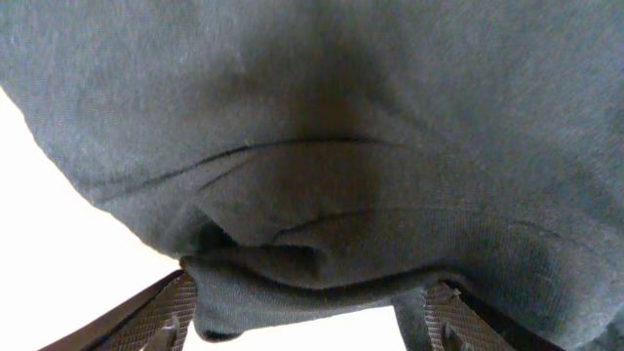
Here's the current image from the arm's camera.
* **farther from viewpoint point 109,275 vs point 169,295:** point 109,275
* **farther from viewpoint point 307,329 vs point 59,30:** point 307,329
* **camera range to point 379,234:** 8.8 cm
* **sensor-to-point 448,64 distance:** 7.8 cm
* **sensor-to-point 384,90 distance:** 8.2 cm
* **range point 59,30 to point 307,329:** 12.8 cm
